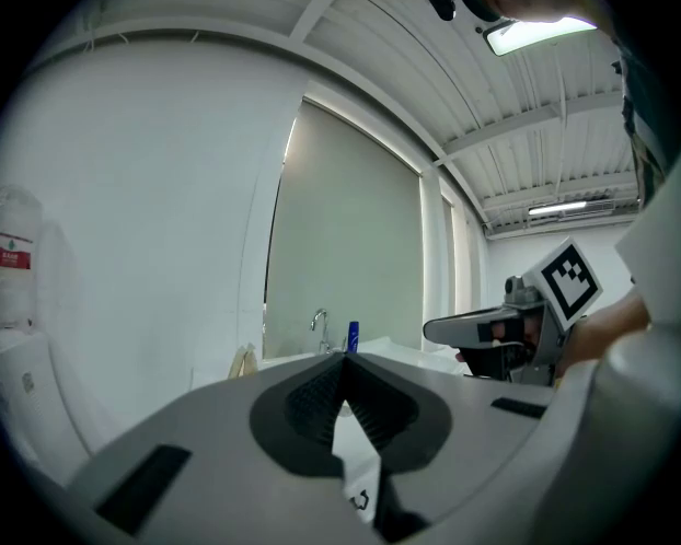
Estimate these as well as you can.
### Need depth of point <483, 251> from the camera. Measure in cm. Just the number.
303.9

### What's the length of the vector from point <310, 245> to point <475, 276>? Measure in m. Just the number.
2.973

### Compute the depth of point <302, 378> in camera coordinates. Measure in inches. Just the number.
2.9

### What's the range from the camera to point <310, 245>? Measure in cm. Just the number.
86.8

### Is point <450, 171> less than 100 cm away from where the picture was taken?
no

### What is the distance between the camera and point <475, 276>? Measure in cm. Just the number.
241.4

